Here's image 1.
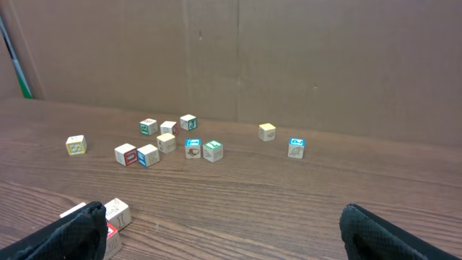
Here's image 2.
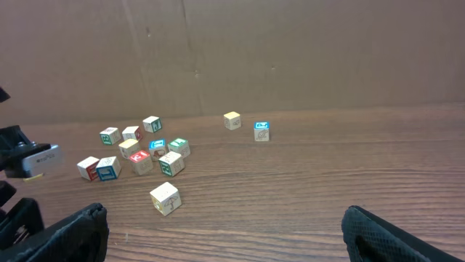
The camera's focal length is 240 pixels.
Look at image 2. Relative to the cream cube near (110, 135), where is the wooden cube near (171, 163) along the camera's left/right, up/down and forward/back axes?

Right: 176 mm, down: 44 mm, back: 137 mm.

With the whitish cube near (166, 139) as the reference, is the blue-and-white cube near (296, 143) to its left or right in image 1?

Right.

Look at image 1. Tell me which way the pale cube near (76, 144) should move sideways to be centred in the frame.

Right.

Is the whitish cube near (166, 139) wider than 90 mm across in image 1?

No.

